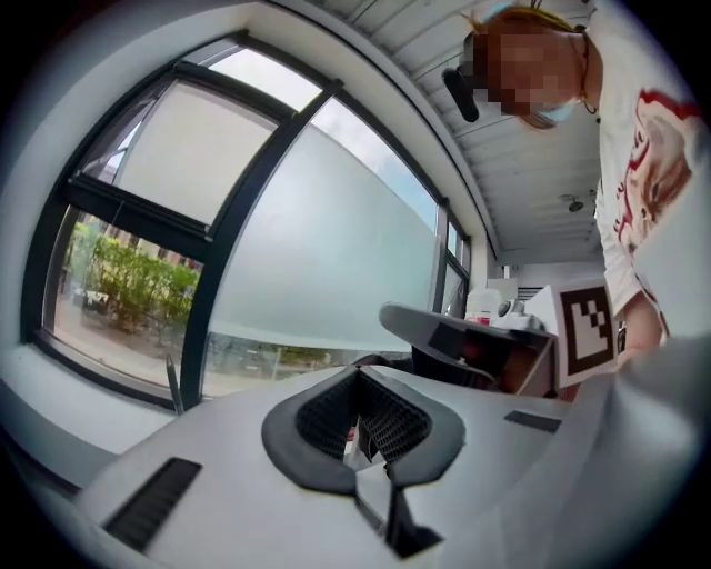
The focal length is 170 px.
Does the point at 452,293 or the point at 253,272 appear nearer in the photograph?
the point at 253,272

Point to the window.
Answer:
[323, 246]

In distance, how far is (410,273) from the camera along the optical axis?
54.53 inches

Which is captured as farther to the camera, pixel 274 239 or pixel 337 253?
pixel 337 253

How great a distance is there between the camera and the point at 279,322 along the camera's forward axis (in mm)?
736

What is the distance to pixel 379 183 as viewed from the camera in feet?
3.865

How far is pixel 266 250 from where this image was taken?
2.304 feet

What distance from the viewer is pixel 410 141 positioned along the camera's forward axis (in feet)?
4.149

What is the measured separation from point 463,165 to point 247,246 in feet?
6.893

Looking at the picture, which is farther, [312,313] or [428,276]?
[428,276]

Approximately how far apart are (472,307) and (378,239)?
0.807 meters

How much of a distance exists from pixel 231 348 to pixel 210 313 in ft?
0.713

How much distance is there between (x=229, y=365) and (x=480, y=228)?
3081mm

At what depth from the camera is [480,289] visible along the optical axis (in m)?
1.018

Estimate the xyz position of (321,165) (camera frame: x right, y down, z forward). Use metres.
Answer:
(-0.214, -0.710, 0.872)

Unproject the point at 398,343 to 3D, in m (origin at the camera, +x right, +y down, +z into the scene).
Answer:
(0.330, 0.491, 1.282)

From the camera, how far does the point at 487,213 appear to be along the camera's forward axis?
1.921 meters

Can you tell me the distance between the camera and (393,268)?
1.250 meters
